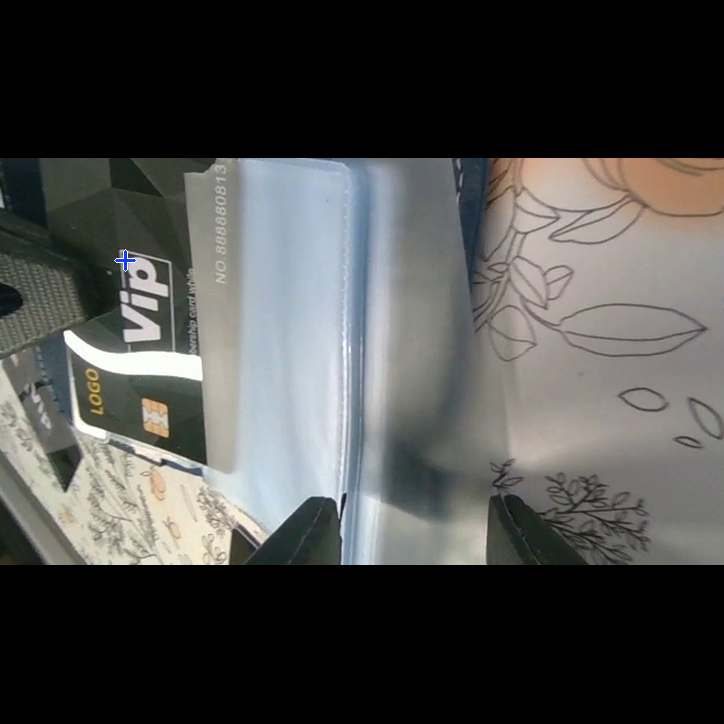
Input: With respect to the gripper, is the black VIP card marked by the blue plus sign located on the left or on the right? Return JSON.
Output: {"value": "left"}
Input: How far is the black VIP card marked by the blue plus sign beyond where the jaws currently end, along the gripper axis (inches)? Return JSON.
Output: {"value_in": 1.9}
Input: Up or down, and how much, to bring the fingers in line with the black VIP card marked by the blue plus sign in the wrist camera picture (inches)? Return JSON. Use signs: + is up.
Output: {"up_in": 1.5}
